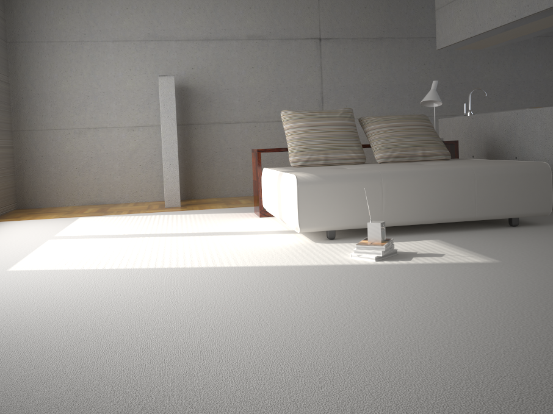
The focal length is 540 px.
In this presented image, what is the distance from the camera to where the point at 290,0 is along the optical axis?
25.7 ft

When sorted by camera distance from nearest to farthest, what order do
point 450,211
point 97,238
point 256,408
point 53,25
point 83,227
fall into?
point 256,408 → point 450,211 → point 97,238 → point 83,227 → point 53,25

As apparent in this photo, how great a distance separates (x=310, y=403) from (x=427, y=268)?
177cm

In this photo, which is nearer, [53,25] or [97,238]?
[97,238]

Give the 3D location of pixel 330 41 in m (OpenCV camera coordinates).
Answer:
(0.82, -2.50, 8.00)

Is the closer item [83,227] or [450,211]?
[450,211]

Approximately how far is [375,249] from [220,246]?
1.24 metres

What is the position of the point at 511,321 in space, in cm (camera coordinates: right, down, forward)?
(96, 46, 227)

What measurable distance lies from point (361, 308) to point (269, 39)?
610 cm

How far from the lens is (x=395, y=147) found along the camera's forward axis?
5424mm

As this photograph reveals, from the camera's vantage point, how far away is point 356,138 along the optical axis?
18.1ft

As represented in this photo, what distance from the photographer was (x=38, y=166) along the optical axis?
293 inches

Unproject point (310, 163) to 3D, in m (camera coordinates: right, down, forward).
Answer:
(0.34, -0.43, 5.34)

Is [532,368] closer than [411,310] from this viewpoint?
Yes

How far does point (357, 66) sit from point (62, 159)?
179 inches

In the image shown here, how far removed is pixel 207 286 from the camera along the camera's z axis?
9.76 ft

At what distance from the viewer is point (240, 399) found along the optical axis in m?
1.67

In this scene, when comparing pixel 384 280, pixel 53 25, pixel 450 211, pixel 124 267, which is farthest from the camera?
pixel 53 25

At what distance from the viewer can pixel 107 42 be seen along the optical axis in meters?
7.41

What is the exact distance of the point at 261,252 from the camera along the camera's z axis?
3.84 m

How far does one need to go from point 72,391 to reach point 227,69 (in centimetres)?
655

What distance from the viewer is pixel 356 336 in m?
2.16

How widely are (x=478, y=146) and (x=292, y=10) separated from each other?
132 inches
